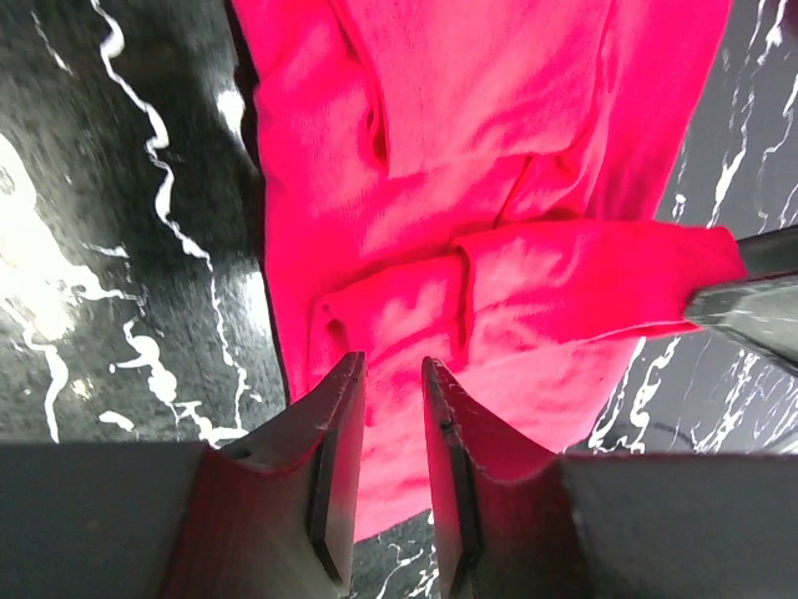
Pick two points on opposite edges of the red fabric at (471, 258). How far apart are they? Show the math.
True size ≈ 17.7 cm
Endpoints: (267, 270), (735, 244)
Apparent size = √((735 - 267)² + (270 - 244)²) = 469 px
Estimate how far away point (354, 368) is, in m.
0.129
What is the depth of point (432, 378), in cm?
12.4
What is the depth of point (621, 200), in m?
0.227
